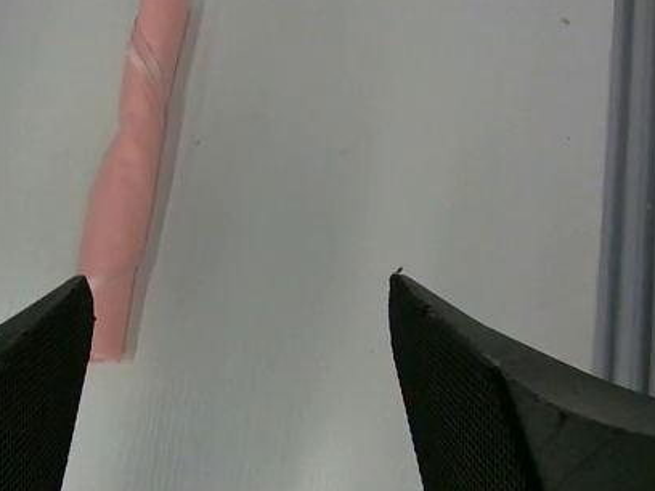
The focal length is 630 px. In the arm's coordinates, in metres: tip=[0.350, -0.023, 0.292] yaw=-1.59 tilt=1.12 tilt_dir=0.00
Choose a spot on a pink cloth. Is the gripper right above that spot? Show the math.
Pink cloth: at (117, 214)
Going straight down, the gripper lands at: (259, 336)
Error right in the picture ≈ -0.091 m
Error up in the picture ≈ 0.077 m
Picture right, in the arm's axes = (cos(yaw), sin(yaw)) = (cos(-1.59), sin(-1.59)) = (-0.019, -1.000)
Picture up, in the arm's axes = (-sin(yaw), cos(yaw)) = (1.000, -0.019)
Move = error right · picture right + error up · picture up = -0.091 · (-0.019, -1.000) + 0.077 · (1.000, -0.019) = (0.079, 0.090) m
Goal = tip + move = (0.350, -0.023) + (0.079, 0.090) = (0.429, 0.067) m
Distance to move = √(0.079² + 0.090²) = 0.120 m
Lined up (within 0.02 m)? 0.120 ≥ 0.02, so no
